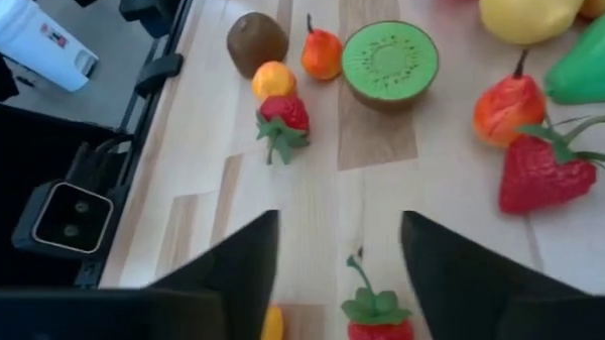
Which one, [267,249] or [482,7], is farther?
[482,7]

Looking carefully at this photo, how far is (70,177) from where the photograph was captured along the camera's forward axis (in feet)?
0.80

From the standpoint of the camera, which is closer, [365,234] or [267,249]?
[267,249]

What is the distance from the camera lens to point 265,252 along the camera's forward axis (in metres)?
0.09

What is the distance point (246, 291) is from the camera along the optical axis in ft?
0.23

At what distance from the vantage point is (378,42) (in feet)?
0.57

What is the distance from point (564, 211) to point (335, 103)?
0.14 metres

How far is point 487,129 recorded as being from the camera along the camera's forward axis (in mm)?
148

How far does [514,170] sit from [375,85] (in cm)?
7.7

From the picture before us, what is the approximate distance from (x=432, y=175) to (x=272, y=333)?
0.360 feet

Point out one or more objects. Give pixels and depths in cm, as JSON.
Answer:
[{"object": "strawberry", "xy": [377, 316], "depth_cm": 13.4}]

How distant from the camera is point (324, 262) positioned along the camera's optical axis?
17.3cm

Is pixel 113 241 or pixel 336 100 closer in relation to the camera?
pixel 336 100

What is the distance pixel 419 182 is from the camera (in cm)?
16.9

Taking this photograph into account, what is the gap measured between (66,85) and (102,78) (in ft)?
0.91

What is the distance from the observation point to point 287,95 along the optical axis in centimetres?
21.9

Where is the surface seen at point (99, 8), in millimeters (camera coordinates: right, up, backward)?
(-1921, 1528, -3100)

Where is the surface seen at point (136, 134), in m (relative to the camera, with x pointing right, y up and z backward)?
(-0.156, 0.033, -0.309)
